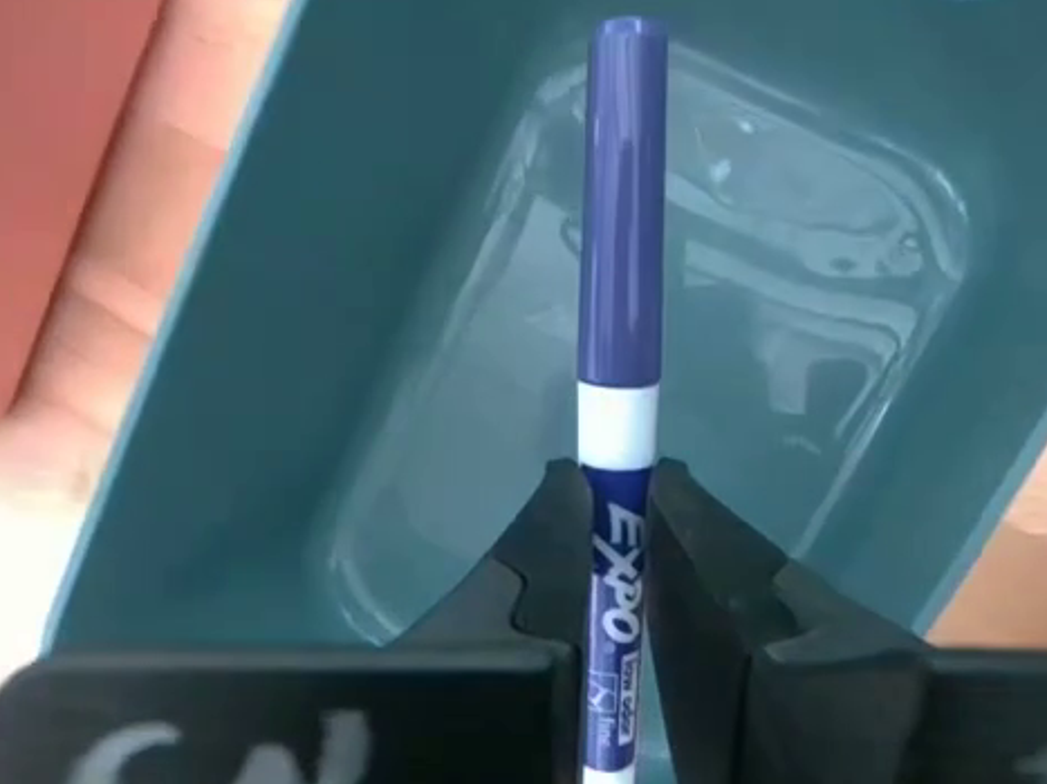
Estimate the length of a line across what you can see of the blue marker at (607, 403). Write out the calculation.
Real span ~ 1.0 cm
Endpoints: (579, 403), (656, 405)
Span in pixels = sqrt((656 - 579)**2 + (405 - 403)**2) = 77 px
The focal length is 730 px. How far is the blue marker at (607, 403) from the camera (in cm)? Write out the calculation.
Distance from the camera = focal length * real span / span in pixels = 730 * 1.0 / 77 = 9.5 cm
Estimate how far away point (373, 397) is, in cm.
18.9
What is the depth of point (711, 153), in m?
0.175
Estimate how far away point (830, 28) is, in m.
0.144
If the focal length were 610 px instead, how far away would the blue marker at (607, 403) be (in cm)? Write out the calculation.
Distance from the camera = focal length * real span / span in pixels = 610 * 1.0 / 77 = 7.9 cm
